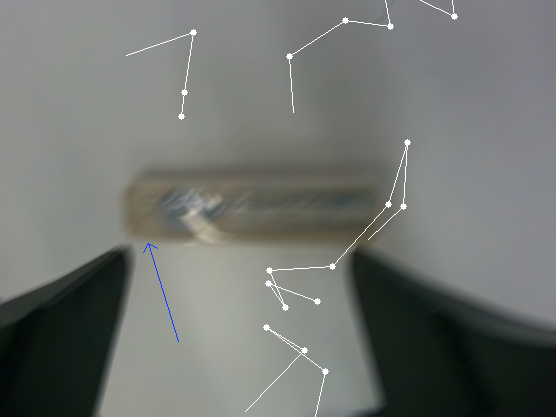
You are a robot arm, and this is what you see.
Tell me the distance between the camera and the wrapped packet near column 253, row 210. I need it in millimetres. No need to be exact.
roughly 302 mm
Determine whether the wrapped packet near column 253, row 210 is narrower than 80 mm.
yes
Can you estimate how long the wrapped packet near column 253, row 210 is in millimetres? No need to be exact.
roughly 201 mm
